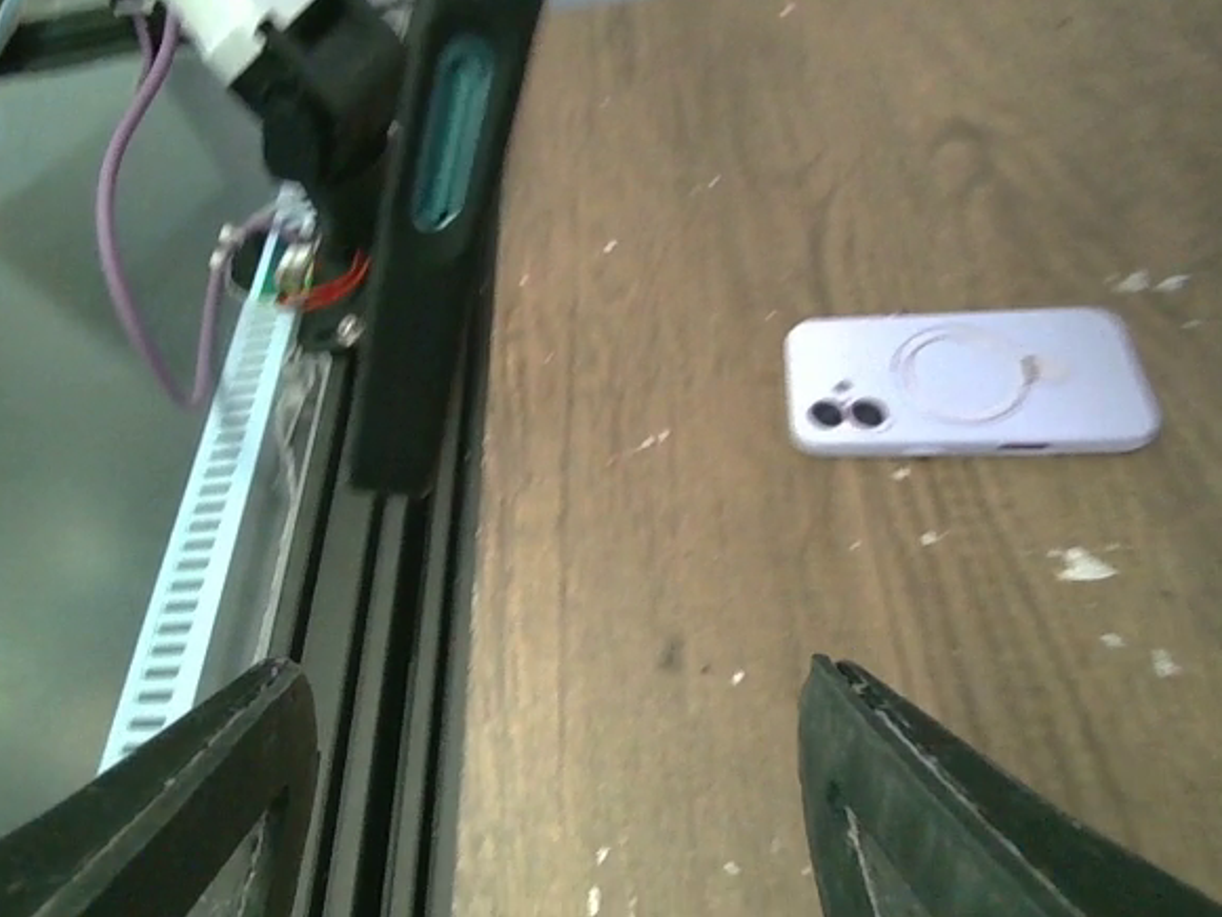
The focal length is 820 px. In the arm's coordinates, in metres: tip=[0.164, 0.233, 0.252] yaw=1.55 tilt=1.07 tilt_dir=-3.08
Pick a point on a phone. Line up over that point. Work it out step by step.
Phone: at (1004, 381)
Where the gripper would land: (658, 910)
Gap right in the image ≈ 0.173 m
Gap up in the image ≈ 0.205 m
Image right, in the arm's axes = (cos(yaw), sin(yaw)) = (cos(1.55), sin(1.55)) = (0.021, 1.000)
Image up, in the arm's axes = (-sin(yaw), cos(yaw)) = (-1.000, 0.021)
Move = gap right * image right + gap up * image up = 0.173 * (0.021, 1.000) + 0.205 * (-1.000, 0.021) = (-0.201, 0.177) m
Target = tip + move = (0.164, 0.233) + (-0.201, 0.177) = (-0.037, 0.410) m
Distance to move = sqrt((-0.201)^2 + 0.177^2) = 0.268 m
Lined up before the move (within 0.02 m)? 0.268 >= 0.02, so no
